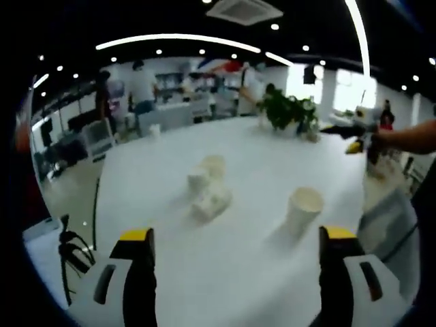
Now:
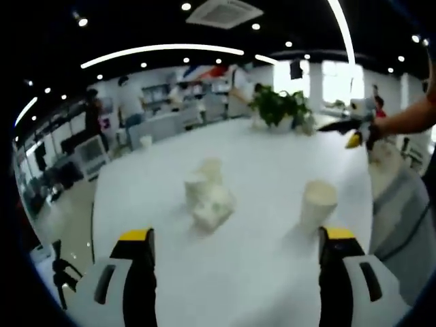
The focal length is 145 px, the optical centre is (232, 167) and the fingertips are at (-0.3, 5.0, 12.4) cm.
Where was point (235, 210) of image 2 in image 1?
[231, 204]
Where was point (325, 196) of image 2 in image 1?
[310, 203]
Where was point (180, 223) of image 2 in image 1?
[179, 212]
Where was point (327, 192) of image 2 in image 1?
[313, 199]
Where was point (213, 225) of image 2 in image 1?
[210, 216]
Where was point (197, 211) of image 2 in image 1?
[196, 203]
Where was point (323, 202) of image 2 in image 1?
[307, 208]
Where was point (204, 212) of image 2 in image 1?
[202, 204]
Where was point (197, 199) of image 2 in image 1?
[197, 192]
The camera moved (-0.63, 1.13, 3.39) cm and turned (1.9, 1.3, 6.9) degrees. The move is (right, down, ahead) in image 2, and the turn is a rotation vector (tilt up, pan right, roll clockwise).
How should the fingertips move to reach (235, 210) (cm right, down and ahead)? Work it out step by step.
Match in image 1: (231, 204)
Lens distortion: small
Corrected for the turn = (231, 204) rotated by (-1.9, -1.3, -6.9) degrees = (232, 209)
Parallax in x = 232 - 235 = -3 px, too small to triangulate
Depth by eye ≈ 34.3 cm
Right of the camera ≈ 0.8 cm
Down from the camera ≈ 10.5 cm
Offset = (right, down, depth) - fingertips = (0.8, 10.5, 34.3) - (-0.3, 5.0, 12.4) = (1.1, 5.5, 21.9) cm
If I closed now, would that point be between the fingertips? no
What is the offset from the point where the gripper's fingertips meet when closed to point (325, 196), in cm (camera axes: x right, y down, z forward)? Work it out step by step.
Match in image 1: (310, 203)
Lens distortion: too large to triangulate
Depth by eye ≈ 21.2 cm
Right of the camera ≈ 16.1 cm
Down from the camera ≈ 5.0 cm
Offset = (right, down, depth) - fingertips = (16.1, 5.0, 21.2) - (-0.3, 5.0, 12.4) = (16.4, 0.0, 8.8) cm
If I closed now, would that point be between the fingertips? no
